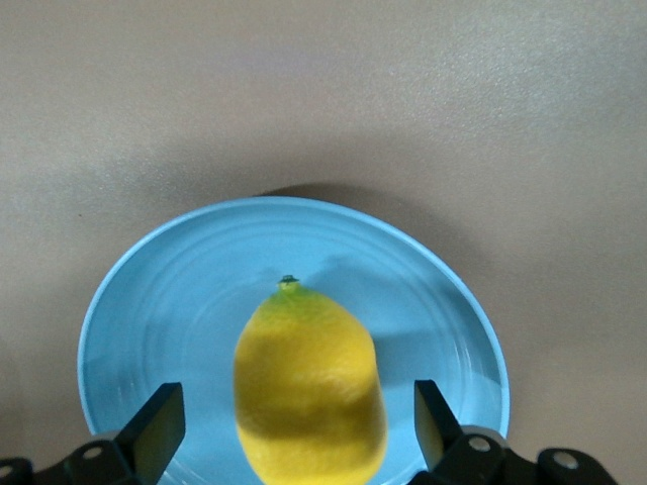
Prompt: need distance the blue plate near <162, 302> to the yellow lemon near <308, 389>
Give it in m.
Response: In the real scene, the blue plate near <162, 302> and the yellow lemon near <308, 389> are separated by 0.093 m, point to point.

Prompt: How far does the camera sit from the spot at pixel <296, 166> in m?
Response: Measured from the camera, the spot at pixel <296, 166> is 0.176 m away.

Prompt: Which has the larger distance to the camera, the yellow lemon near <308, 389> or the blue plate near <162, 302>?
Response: Checking the yellow lemon near <308, 389> against the blue plate near <162, 302>, the farther from the camera turns out to be the blue plate.

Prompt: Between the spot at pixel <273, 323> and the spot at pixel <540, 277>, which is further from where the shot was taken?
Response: Of the two, the spot at pixel <540, 277> and the spot at pixel <273, 323>, the farther is the spot at pixel <540, 277>.

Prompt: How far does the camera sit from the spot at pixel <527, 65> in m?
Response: The z-distance from the camera to the spot at pixel <527, 65> is 0.156 m.

